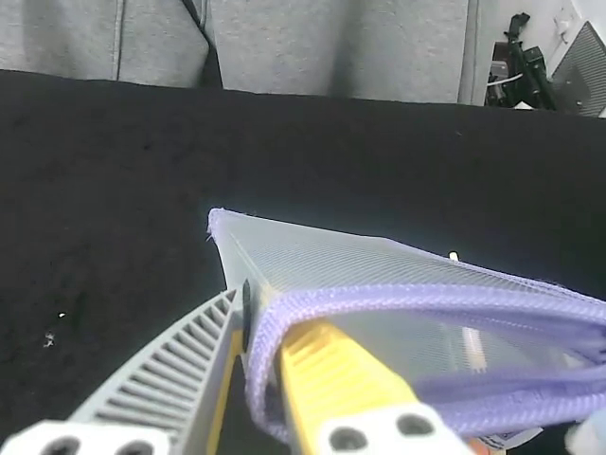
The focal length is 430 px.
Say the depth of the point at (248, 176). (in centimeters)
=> 36.2cm
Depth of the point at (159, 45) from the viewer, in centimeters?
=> 45.2cm
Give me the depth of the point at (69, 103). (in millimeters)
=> 411mm
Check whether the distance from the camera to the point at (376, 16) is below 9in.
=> no
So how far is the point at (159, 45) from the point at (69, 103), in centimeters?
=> 11.1cm
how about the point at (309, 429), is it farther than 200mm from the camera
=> no
